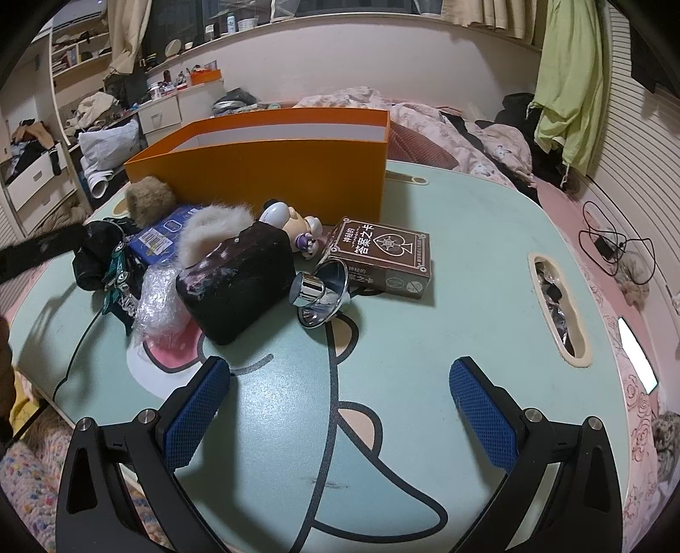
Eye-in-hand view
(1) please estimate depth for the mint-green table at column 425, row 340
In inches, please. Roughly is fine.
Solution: Maybe 5 inches.
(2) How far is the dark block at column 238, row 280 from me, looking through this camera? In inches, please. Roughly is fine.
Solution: 4 inches or so.
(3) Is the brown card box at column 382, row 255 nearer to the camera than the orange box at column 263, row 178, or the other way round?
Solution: I'd say the brown card box.
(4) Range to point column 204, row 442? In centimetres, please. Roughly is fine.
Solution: I'd estimate 9 centimetres.
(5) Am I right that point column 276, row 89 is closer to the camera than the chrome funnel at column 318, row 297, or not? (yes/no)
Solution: no
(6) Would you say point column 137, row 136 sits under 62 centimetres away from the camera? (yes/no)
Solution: no
